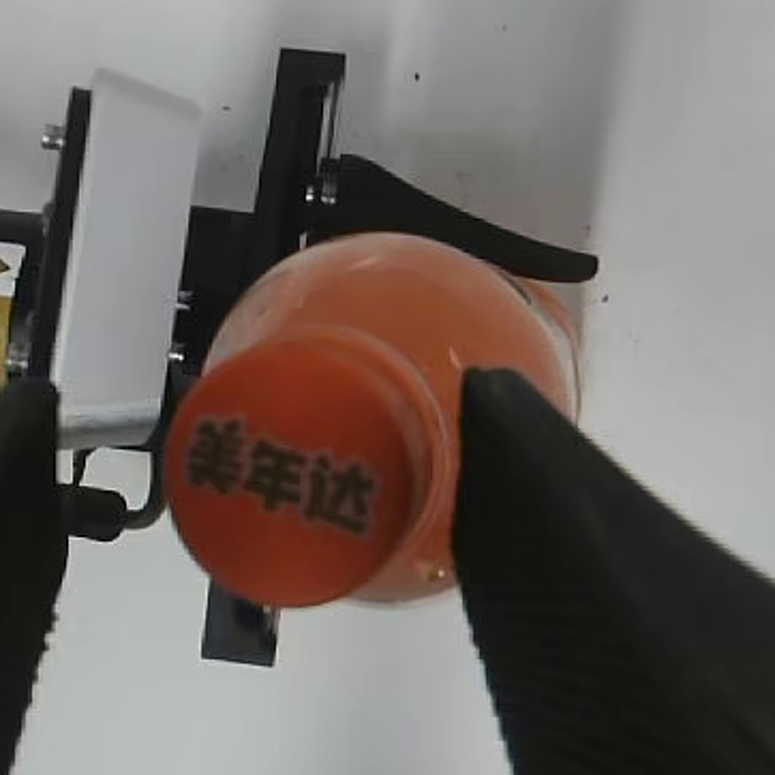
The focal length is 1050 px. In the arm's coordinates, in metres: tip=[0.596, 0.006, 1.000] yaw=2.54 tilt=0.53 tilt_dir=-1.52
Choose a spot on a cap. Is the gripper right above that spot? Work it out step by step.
Cap: pixel (283, 480)
Where the gripper would land: (262, 461)
Offset right in the image ≈ 0.005 m
Offset up in the image ≈ 0.000 m
Image right, in the arm's axes = (cos(yaw), sin(yaw)) = (cos(2.54), sin(2.54)) = (-0.824, 0.566)
Image up, in the arm's axes = (-sin(yaw), cos(yaw)) = (-0.566, -0.824)
Move = offset right * image right + offset up * image up = 0.005 * (-0.824, 0.566) + 0.000 * (-0.566, -0.824) = (-0.004, 0.003) m
New position = tip + move = (0.596, 0.006) + (-0.004, 0.003) = (0.592, 0.009) m
Distance to move = sqrt((-0.004)^2 + 0.003^2) = 0.005 m
Lined up (within 0.02 m)? 0.005 < 0.02, so yes
